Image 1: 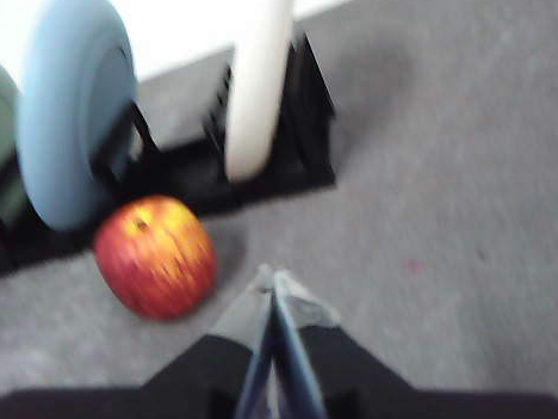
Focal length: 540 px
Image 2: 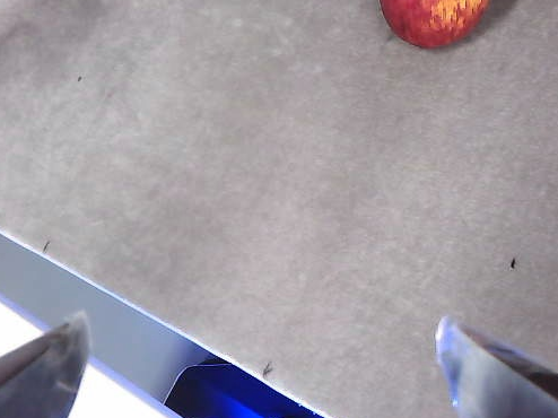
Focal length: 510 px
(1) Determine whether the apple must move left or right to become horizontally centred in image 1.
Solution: right
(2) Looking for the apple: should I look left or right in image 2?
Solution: right
